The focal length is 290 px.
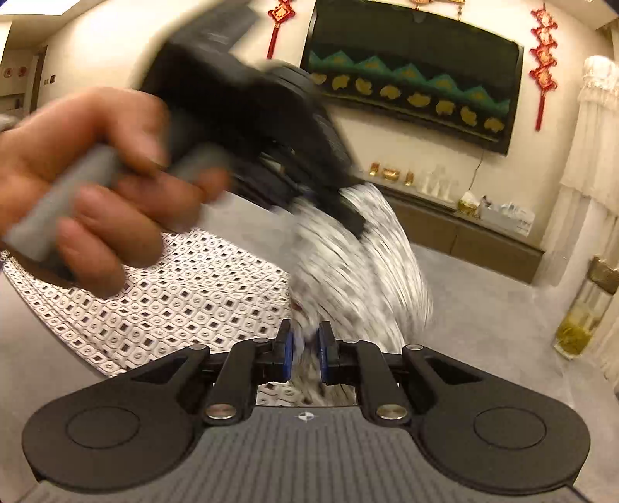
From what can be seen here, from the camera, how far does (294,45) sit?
1.631m

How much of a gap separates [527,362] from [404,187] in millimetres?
1501

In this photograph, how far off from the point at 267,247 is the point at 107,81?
3.397m

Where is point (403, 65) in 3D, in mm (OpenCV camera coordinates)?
(578, -1222, 1411)

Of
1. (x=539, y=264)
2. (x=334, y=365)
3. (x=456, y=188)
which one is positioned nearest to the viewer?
(x=334, y=365)

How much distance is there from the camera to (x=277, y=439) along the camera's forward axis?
50 mm

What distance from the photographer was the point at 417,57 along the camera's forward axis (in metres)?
1.360

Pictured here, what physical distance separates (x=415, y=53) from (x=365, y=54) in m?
0.316

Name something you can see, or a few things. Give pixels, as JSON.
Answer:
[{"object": "patterned cloth", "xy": [185, 293]}]

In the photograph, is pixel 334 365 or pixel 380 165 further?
pixel 380 165

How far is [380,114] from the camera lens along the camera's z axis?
1.663 meters

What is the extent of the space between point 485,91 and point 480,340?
1.721 metres

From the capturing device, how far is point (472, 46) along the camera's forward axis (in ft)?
3.920

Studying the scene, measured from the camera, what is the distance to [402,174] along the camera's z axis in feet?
5.808

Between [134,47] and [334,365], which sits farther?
[134,47]

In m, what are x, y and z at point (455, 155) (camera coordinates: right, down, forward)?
(0.940, -0.693, 1.598)

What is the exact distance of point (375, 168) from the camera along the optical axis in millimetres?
1798

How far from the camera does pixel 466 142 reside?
1539mm
